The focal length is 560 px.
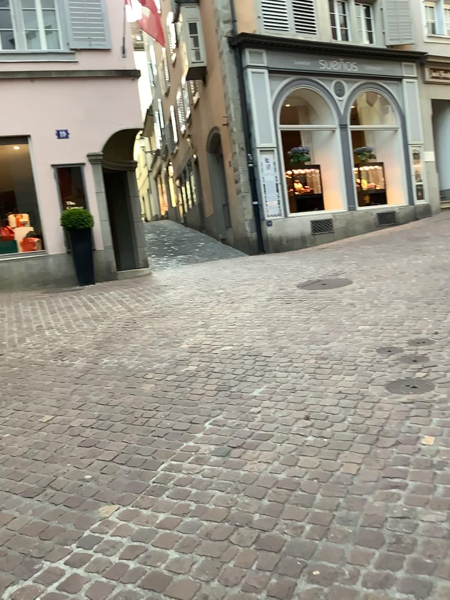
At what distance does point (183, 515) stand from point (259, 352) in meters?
2.28

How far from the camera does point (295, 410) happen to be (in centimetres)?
334

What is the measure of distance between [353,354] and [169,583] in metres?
2.61

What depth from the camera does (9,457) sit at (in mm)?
3166

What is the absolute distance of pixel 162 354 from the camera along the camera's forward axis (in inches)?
189

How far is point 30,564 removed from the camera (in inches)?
86.1

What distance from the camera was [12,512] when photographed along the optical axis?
258cm

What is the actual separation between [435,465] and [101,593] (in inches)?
59.0

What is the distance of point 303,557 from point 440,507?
0.59m

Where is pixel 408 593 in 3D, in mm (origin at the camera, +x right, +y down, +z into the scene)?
(573, 916, 1756)

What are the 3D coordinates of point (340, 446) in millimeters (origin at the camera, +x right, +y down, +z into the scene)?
(577, 734, 2808)

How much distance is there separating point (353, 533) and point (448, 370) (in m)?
1.90

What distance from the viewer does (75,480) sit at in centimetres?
281

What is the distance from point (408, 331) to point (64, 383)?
2824 millimetres

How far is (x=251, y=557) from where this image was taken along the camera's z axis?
2058mm

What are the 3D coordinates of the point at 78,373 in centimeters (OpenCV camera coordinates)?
(-120, 60, 458)

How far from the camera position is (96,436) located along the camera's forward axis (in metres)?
3.31

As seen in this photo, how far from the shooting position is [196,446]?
119 inches
